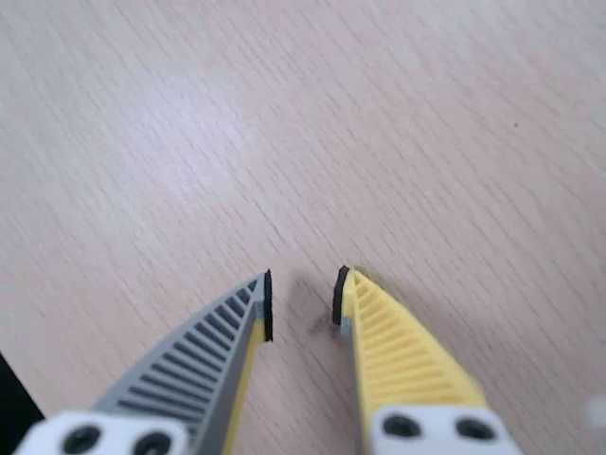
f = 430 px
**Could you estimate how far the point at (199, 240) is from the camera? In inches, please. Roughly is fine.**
5 in.

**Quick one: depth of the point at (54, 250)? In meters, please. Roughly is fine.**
Close to 0.14 m.

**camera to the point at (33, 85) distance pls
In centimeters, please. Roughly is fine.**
Maybe 14 cm.

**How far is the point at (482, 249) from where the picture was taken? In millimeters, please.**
Close to 120 mm.

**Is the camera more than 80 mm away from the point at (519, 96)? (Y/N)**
Y

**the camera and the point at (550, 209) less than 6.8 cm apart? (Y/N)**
N

